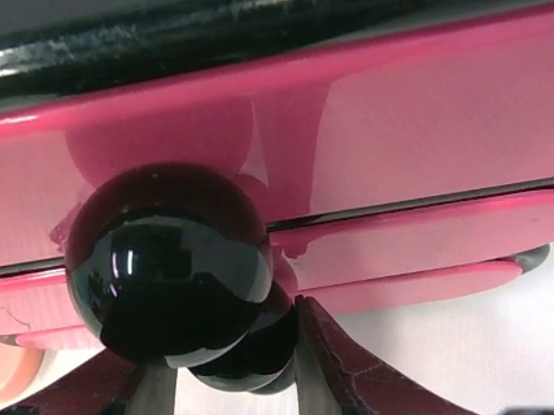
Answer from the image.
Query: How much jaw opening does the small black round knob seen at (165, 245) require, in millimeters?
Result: Roughly 30 millimeters.
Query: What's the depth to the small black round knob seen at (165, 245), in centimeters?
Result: About 7.6 centimeters.
